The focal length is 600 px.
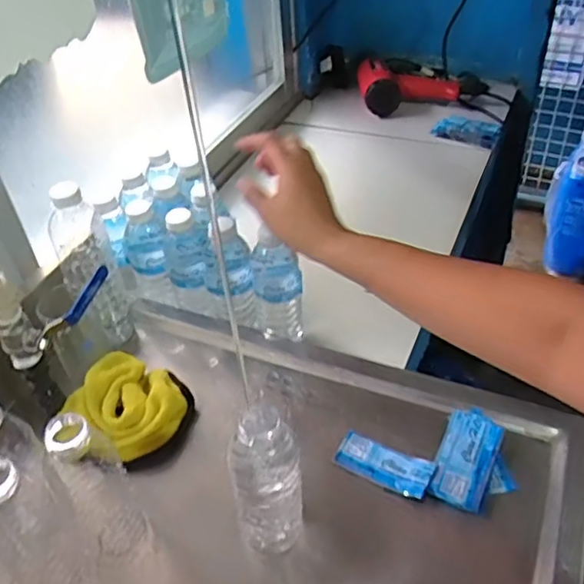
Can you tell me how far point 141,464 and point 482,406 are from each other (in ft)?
1.18

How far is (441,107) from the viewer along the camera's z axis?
3.998 feet

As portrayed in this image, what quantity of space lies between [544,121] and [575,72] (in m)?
0.19

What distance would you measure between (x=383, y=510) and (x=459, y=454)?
0.09 m

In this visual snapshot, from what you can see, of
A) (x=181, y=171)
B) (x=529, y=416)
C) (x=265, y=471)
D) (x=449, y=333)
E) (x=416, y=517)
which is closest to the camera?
(x=265, y=471)

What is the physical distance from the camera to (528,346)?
0.45 m

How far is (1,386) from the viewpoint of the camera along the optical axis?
67.3 centimetres

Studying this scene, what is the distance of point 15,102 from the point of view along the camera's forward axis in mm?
657

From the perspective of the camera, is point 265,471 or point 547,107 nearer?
point 265,471

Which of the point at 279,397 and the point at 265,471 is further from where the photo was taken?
the point at 279,397

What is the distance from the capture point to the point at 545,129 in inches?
86.43

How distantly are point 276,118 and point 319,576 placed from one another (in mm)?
925

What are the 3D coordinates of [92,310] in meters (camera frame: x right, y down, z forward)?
(-0.233, 0.022, 0.706)

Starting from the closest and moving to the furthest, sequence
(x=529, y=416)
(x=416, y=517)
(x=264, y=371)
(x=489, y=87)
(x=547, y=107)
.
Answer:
(x=416, y=517) → (x=529, y=416) → (x=264, y=371) → (x=489, y=87) → (x=547, y=107)

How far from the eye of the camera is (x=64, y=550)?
53.1cm

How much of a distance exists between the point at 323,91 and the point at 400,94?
0.19 meters

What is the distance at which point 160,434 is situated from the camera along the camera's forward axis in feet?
2.08

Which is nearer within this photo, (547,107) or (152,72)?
(152,72)

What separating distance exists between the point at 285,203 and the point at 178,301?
1.004 ft

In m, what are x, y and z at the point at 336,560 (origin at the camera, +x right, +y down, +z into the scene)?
(0.040, 0.242, 0.545)

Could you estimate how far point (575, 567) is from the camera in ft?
1.69

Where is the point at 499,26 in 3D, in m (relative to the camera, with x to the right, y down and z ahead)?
(0.425, -0.545, 1.242)

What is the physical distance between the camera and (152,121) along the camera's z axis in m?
0.88
